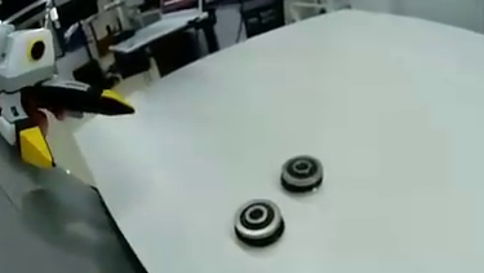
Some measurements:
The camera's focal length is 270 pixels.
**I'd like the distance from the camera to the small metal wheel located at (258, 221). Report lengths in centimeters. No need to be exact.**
23 cm

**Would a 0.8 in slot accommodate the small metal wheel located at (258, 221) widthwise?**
No

